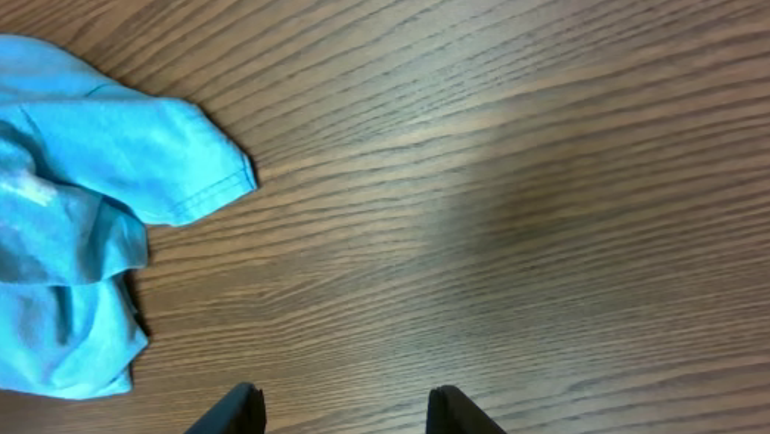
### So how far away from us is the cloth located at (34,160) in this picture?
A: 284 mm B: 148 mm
A

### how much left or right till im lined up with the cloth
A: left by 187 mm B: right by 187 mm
A

